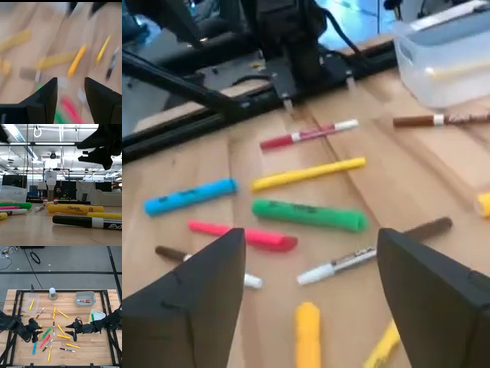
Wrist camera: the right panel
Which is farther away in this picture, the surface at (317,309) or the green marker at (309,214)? The green marker at (309,214)
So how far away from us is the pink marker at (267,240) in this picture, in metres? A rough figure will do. Approximately 0.31 metres
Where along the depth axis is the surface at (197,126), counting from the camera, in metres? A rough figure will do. Approximately 0.54 metres
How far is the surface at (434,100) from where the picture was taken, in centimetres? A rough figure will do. Approximately 43 centimetres
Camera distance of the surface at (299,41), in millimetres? Approximately 504 millimetres
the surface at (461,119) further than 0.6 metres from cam No
